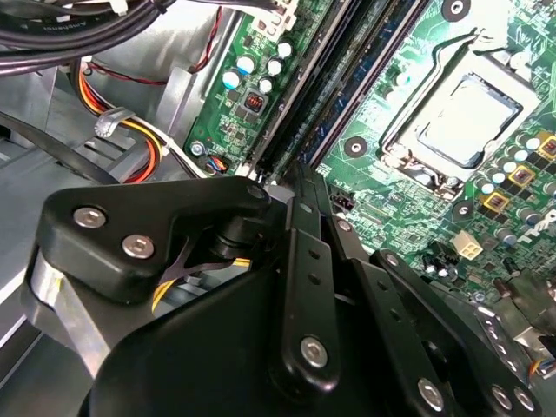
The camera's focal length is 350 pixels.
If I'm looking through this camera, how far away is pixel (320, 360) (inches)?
2.5 in
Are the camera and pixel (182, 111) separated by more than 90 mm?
yes
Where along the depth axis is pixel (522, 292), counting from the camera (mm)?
211 mm
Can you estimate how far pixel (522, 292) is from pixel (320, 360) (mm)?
208 mm
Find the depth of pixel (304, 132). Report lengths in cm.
17.7 cm
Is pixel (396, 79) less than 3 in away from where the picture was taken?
no
